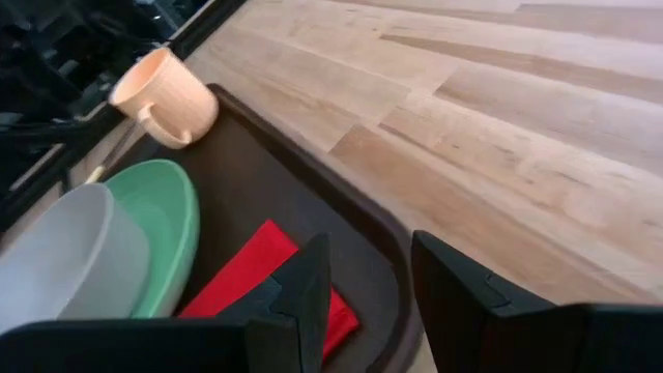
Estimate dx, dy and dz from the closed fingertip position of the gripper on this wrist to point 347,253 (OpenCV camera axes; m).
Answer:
(-0.004, 0.027, 0.121)

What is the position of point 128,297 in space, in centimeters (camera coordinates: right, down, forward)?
(-17.5, 9.3, 27.8)

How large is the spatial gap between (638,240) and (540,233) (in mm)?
41

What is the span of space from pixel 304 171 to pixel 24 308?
300 millimetres

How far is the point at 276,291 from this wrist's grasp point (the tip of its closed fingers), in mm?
48

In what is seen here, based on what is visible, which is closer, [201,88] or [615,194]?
[615,194]

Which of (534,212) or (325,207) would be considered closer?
(534,212)

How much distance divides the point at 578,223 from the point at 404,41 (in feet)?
0.76

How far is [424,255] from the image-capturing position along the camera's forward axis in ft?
0.29

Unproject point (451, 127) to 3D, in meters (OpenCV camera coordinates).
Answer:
(0.084, -0.044, 0.248)

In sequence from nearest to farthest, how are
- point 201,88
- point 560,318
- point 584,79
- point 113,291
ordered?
point 560,318 → point 584,79 → point 113,291 → point 201,88

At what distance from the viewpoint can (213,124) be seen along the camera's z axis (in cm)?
41.8

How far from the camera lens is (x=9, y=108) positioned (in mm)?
385

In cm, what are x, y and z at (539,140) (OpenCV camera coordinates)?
(12.7, -2.9, 21.1)

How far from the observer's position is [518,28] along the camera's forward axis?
0.27 m

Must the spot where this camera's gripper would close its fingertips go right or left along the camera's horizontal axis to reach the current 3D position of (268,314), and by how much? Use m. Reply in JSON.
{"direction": "left", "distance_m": 0.023}

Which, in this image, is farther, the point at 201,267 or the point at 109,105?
the point at 109,105

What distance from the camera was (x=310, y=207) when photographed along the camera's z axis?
0.27 m

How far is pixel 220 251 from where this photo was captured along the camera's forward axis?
0.29 m

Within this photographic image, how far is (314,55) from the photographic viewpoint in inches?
15.80

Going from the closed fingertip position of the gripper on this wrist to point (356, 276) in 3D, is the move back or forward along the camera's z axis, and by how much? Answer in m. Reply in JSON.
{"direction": "forward", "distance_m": 0.109}

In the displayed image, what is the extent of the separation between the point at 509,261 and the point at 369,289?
0.08 meters

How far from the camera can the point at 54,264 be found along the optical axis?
1.116 ft

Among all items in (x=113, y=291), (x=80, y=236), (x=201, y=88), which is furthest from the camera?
(x=201, y=88)

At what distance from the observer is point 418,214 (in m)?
0.22

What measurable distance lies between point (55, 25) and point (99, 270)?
44.4 centimetres

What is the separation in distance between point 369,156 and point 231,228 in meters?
0.14
